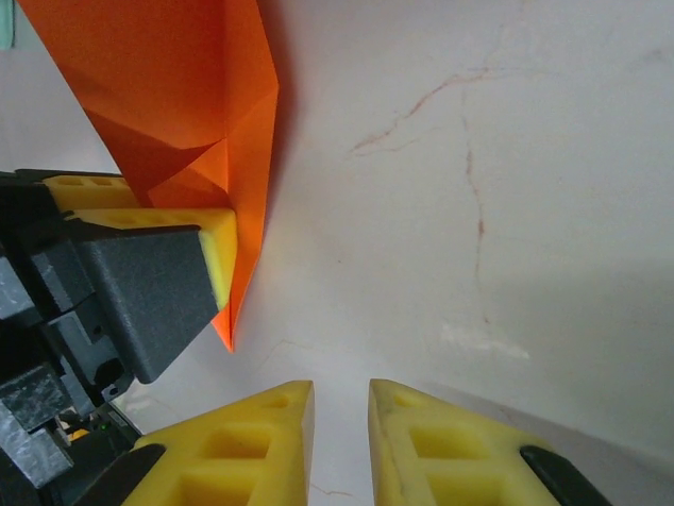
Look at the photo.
[INFO] distance from the surface at (609, 274) to the surface at (62, 374): 15 cm
[INFO] farther one between the surface at (62, 374) and the surface at (512, 284): the surface at (62, 374)
[INFO] the surface at (240, 440) depth estimate: 7 cm
[INFO] measured depth of the surface at (72, 395): 13 cm
[INFO] the surface at (391, 53) camera range: 11 cm
[INFO] the surface at (569, 223) camera depth: 9 cm
[INFO] the surface at (609, 274) z-depth: 8 cm
